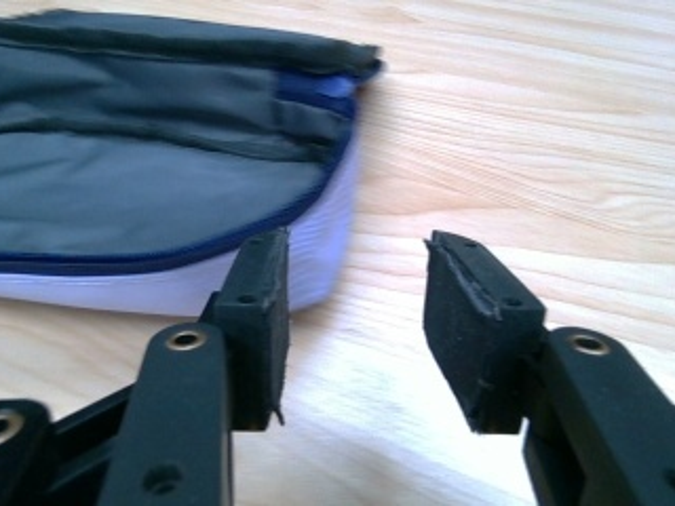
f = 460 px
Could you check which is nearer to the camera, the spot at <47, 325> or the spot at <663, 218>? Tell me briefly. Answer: The spot at <47, 325> is the nearer one.
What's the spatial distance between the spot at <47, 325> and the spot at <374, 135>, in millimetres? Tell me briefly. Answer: 161 millimeters
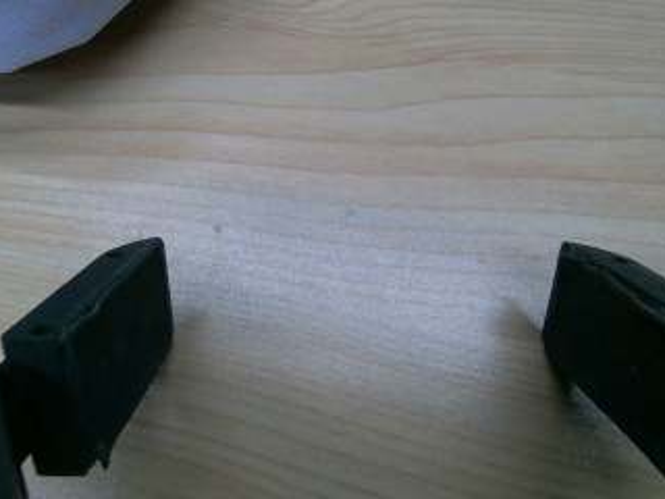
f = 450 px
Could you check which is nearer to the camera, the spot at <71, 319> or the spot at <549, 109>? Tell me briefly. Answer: The spot at <71, 319> is the nearer one.
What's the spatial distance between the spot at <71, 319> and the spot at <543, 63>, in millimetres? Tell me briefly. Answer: 144 millimeters
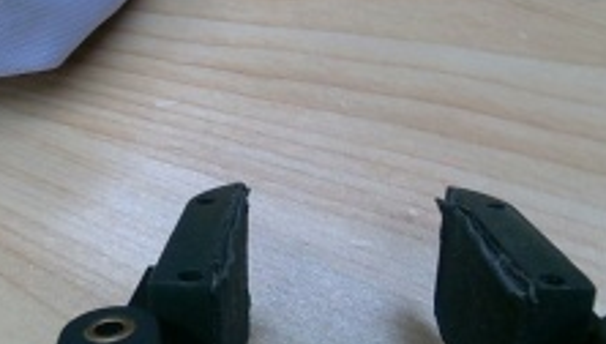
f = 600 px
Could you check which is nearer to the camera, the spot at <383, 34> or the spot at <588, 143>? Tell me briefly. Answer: The spot at <588, 143> is the nearer one.
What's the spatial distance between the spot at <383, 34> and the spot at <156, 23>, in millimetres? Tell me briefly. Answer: 61 millimeters
